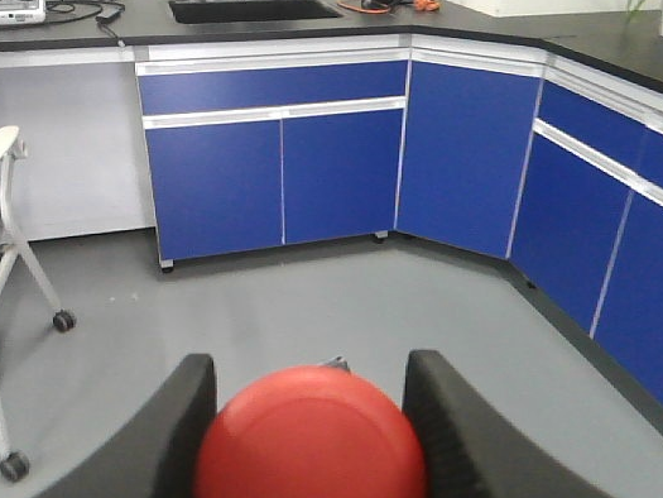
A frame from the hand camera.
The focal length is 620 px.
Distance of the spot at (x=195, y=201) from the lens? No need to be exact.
6 ft

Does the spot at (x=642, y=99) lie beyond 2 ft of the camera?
yes

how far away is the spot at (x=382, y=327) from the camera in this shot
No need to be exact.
6 ft

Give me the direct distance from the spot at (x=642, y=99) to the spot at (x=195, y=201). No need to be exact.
4 ft

